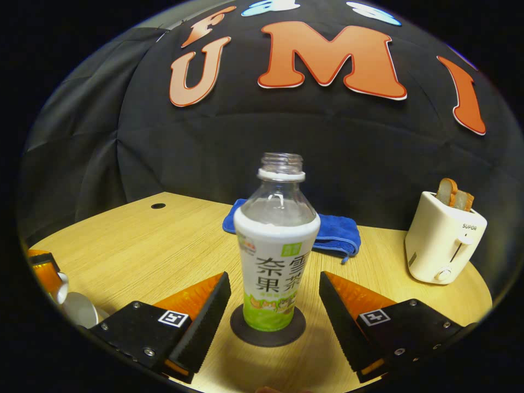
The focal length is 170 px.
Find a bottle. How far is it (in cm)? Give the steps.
Position in the image: (277, 219)
Edge pixels: (240, 245), (314, 237)
Size in pixels = sqrt((314 - 240)^2 + (245 - 237)^2) = 74 px
Real size ≈ 4.3 cm
Depth = focal length * real size / size in pixels = 170 * 4.3 / 74 = 9.9 cm
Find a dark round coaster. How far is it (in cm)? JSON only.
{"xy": [294, 331], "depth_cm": 13.4}
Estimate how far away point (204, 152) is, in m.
0.468
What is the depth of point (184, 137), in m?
0.464
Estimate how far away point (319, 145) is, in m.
0.361
